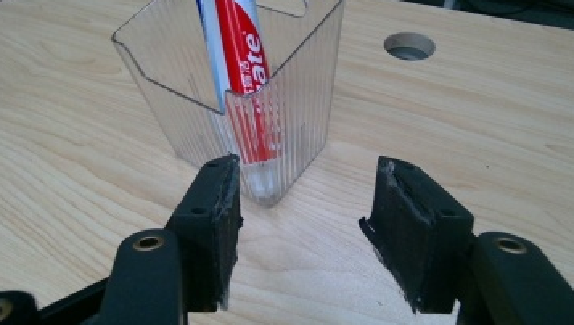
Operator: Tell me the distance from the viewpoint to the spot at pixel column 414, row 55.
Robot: around 36.8 cm
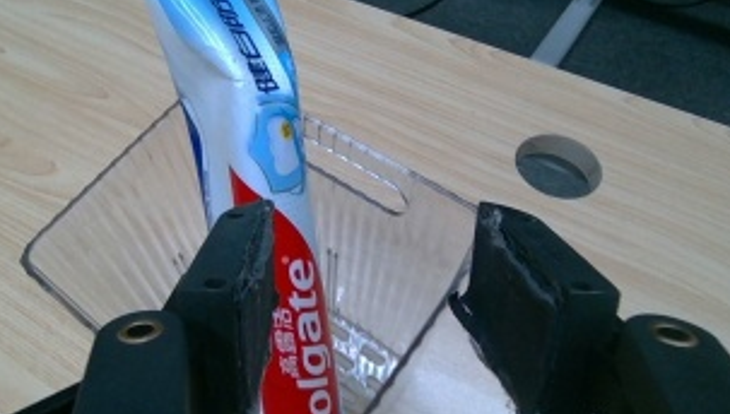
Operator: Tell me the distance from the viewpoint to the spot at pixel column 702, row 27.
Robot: around 151.3 cm
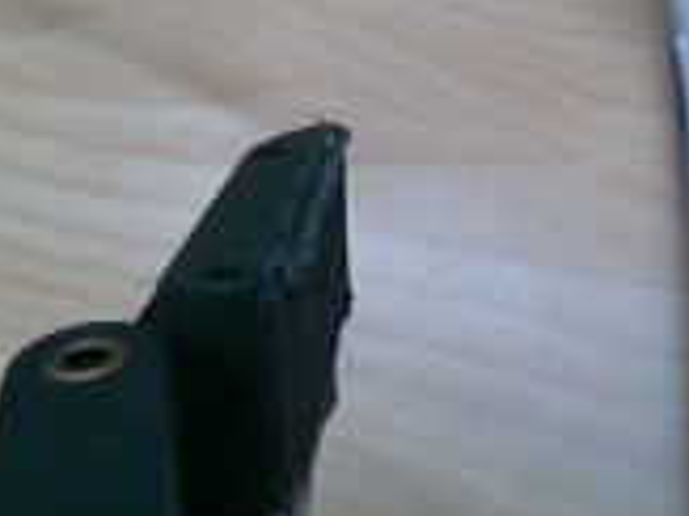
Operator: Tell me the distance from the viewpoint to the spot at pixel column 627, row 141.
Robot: around 18.6 cm
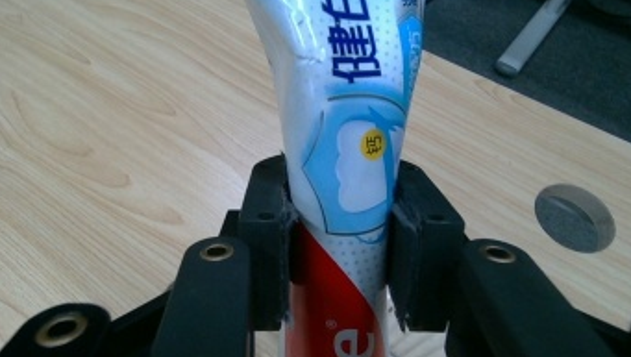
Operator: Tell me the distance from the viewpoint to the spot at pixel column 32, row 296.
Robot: around 22.8 cm
